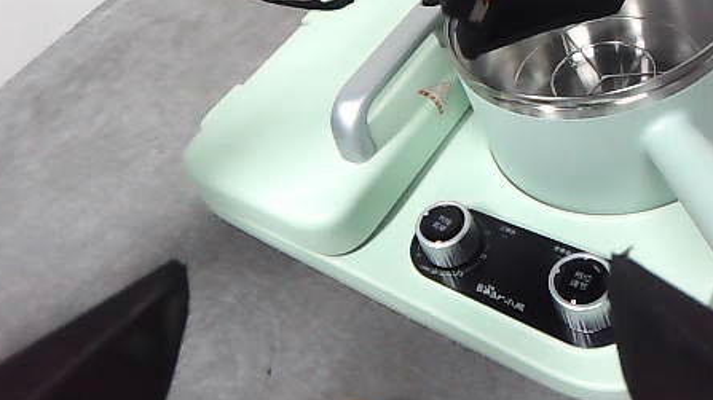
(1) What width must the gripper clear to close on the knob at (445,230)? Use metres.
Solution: 0.032 m
